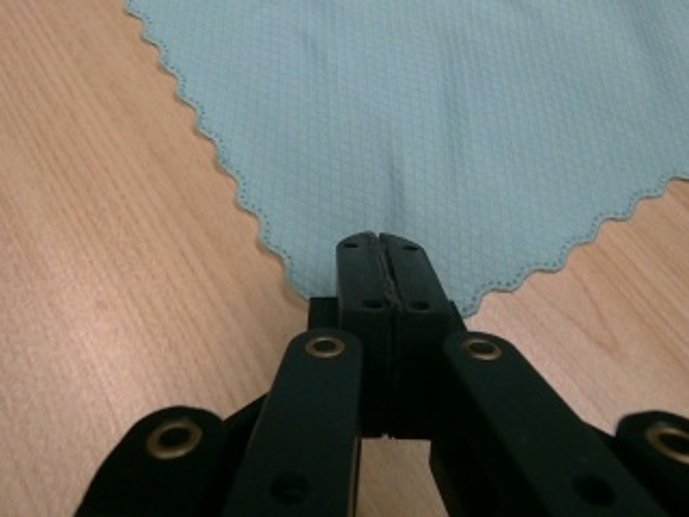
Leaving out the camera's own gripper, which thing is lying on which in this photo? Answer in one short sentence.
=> A light blue cloth is lying on a wood-grain surface.
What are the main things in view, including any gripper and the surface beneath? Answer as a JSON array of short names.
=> ["light blue cloth", "black gripper", "wood-grain surface"]
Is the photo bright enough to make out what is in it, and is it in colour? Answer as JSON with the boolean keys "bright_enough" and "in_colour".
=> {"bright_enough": true, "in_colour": true}
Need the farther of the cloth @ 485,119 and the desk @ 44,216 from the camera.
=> the cloth
